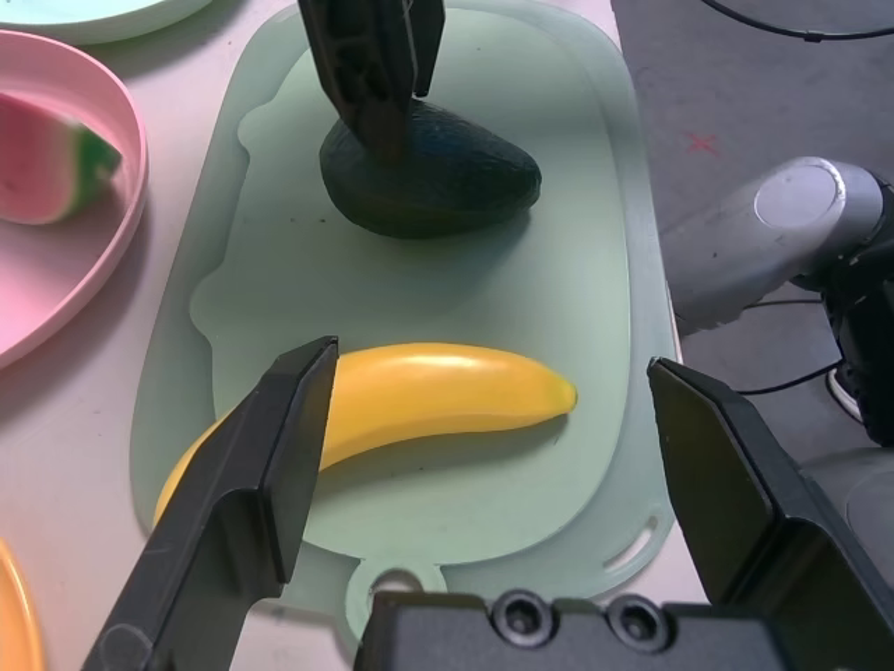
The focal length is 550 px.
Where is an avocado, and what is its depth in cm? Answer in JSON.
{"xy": [461, 181], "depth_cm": 21.4}
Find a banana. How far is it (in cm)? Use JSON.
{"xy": [396, 392], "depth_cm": 18.6}
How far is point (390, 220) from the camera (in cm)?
22.3
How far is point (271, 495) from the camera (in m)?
0.081
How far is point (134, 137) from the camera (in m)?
0.258
